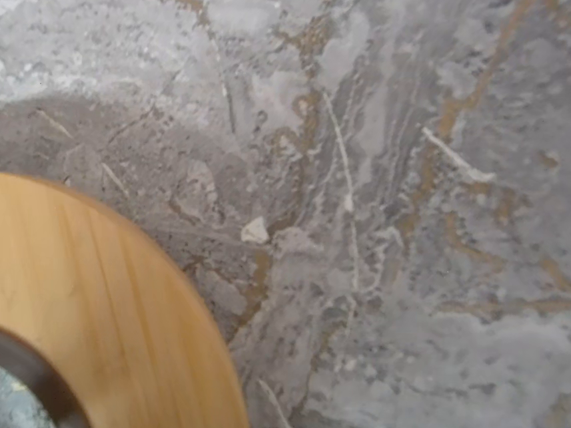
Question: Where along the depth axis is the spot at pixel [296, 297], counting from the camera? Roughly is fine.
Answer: 11 cm

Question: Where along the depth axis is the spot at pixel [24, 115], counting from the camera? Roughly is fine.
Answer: 10 cm

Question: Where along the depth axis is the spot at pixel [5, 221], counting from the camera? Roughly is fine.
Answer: 8 cm

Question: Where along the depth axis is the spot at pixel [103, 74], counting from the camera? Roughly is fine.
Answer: 10 cm

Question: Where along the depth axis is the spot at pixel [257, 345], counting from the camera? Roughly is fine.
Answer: 11 cm

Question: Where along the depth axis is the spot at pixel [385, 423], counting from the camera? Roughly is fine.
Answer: 12 cm

